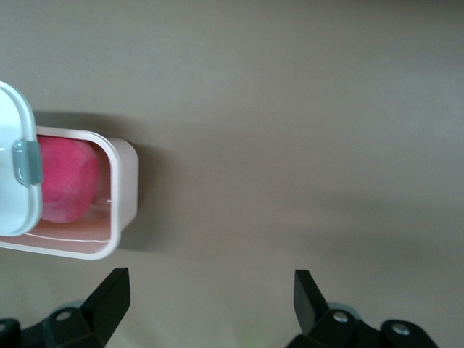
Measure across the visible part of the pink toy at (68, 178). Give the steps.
Real size ~ 15.1 cm
Opposite edges: (67, 138), (71, 221)
Size in pixels = sqrt((71 - 67)**2 + (221 - 138)**2) = 83 px
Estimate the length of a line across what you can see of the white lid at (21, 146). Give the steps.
Real size ~ 21.7 cm
Opposite edges: (21, 94), (21, 233)
Size in pixels = 233 - 94 = 139 px
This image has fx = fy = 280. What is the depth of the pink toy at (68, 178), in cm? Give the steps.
Distance from the camera = focal length * real size / size in pixels = 280 * 15.1 / 83 = 50.9 cm
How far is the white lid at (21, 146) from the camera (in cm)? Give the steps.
Distance from the camera = focal length * real size / size in pixels = 280 * 21.7 / 139 = 43.7 cm
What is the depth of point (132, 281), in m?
0.676
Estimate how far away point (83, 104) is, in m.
0.607
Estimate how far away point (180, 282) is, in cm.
66.2
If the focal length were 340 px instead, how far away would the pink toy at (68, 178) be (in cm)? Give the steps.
Distance from the camera = focal length * real size / size in pixels = 340 * 15.1 / 83 = 61.9 cm
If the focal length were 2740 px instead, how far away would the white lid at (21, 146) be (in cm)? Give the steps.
Distance from the camera = focal length * real size / size in pixels = 2740 * 21.7 / 139 = 427.8 cm
